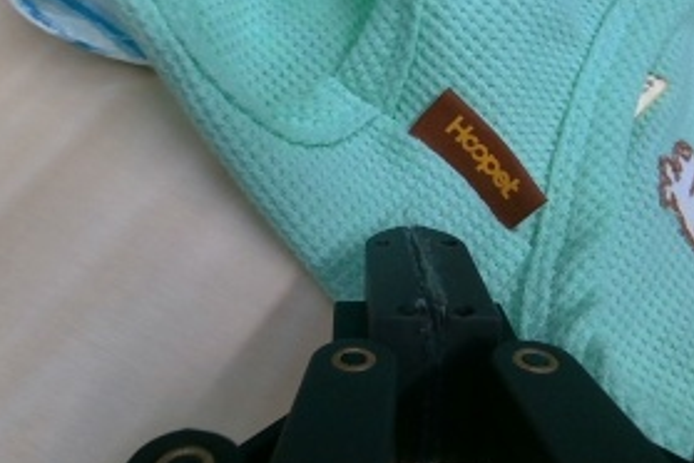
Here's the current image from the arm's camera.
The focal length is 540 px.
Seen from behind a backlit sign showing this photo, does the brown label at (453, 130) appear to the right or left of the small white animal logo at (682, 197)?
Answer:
right
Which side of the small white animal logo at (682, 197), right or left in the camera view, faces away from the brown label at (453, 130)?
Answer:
right
